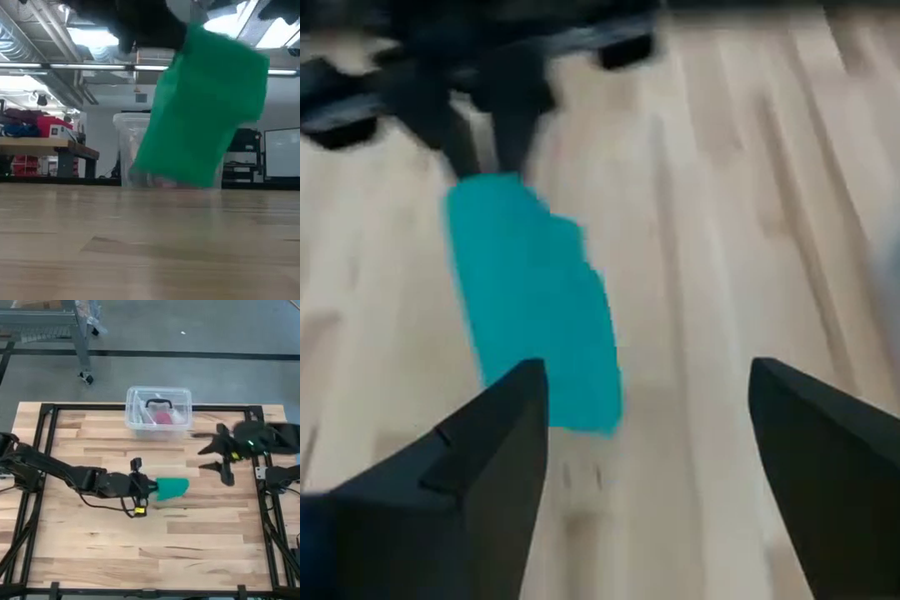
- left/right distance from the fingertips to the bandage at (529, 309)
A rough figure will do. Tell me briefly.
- Roughly 0.04 meters left for the bandage at (529, 309).
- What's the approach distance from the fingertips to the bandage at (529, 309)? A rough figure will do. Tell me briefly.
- Approx. 0.13 meters.
